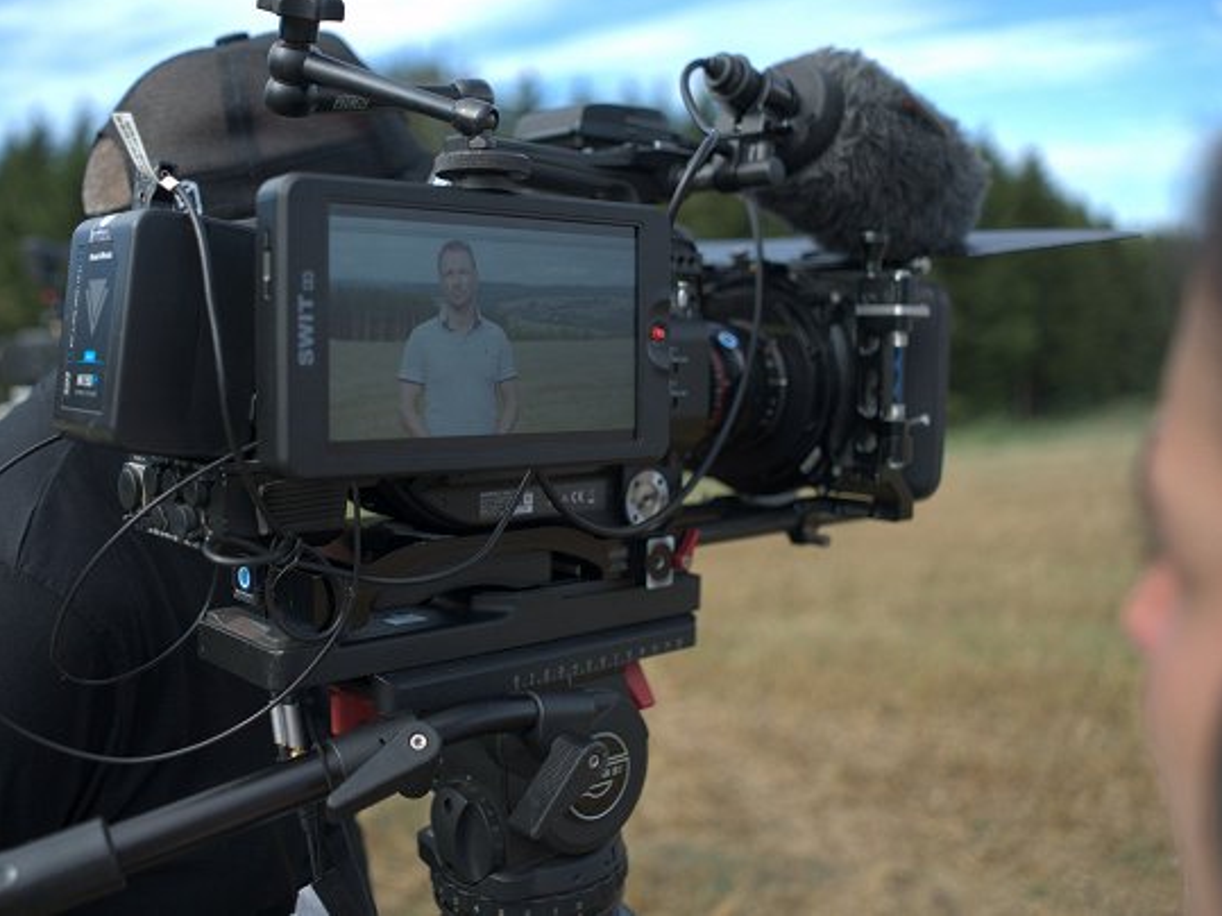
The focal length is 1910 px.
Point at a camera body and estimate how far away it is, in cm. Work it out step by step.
Location: (470, 379)
Endpoints: (69, 332), (939, 434)
Apparent span = sqrt((939 - 69)^2 + (434 - 332)^2) = 876 px
Physical span ≈ 41.7 cm
Depth = focal length * physical span / apparent span = 1910 * 41.7 / 876 = 90.9 cm
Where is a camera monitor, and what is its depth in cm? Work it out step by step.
Location: (456, 329)
Endpoints: (261, 320), (660, 338)
Apparent span = sqrt((660 - 261)^2 + (338 - 320)^2) = 399 px
Physical span ≈ 18.1 cm
Depth = focal length * physical span / apparent span = 1910 * 18.1 / 399 = 86.6 cm
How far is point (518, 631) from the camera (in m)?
0.948
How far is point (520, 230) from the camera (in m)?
0.877
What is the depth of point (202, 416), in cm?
84.7
